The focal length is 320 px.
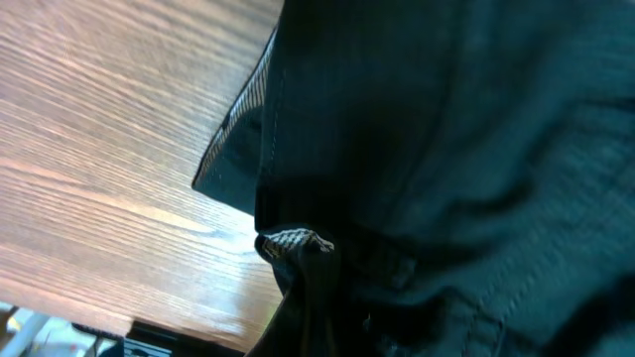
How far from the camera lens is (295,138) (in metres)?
0.171

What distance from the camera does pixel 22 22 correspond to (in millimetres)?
153

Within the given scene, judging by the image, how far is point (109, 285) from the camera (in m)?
0.308

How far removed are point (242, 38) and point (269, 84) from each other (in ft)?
0.077

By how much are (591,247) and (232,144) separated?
22.3 centimetres

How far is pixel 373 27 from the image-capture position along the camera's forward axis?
0.443 ft

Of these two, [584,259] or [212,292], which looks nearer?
[584,259]

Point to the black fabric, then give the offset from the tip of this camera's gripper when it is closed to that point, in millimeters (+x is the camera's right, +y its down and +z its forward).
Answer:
(447,149), offset (69, -50, 74)

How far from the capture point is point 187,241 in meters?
0.247

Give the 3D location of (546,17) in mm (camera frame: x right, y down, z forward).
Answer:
(90, -64, 126)

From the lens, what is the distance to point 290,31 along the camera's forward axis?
13.9 cm

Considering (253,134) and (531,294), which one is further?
(531,294)

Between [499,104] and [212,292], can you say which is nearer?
[499,104]

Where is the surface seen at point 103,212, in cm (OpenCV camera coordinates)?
(-16.1, 2.5, 23.8)

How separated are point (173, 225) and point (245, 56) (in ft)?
0.481

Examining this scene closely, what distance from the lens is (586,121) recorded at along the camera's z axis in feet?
0.499

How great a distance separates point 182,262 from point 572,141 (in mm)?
278

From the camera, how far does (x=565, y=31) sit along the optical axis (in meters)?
0.129
